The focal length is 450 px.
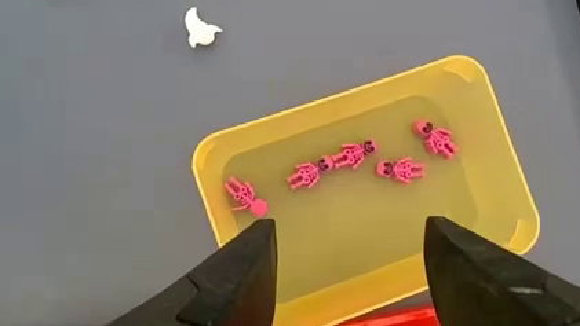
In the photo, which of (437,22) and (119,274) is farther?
(437,22)

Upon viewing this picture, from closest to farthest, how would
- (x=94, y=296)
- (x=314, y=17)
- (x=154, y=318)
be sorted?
(x=154, y=318)
(x=94, y=296)
(x=314, y=17)

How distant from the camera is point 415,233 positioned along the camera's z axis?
321 millimetres

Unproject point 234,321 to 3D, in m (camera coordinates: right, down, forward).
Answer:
(-0.008, 0.024, 0.067)

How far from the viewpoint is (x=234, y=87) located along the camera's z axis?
0.329m

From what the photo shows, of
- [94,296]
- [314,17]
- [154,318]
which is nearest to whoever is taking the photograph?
[154,318]

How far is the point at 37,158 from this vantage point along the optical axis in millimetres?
320

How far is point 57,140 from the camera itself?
0.321m

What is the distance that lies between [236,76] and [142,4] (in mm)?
86

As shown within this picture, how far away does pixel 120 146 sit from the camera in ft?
1.057

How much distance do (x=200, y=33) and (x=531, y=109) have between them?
25.2cm

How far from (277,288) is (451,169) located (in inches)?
5.99

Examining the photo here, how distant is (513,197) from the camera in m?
0.277

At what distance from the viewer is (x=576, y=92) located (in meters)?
0.336

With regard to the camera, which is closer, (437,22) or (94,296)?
(94,296)

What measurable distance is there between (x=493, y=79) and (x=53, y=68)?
1.062ft

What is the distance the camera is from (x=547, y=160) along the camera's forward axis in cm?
33.1

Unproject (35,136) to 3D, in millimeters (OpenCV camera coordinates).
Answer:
(-179, -18, 321)

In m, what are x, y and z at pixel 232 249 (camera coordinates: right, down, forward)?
(-0.011, 0.017, 0.086)

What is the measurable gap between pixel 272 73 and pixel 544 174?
8.58 inches

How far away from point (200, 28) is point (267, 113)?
77 mm

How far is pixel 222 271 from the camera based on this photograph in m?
0.076
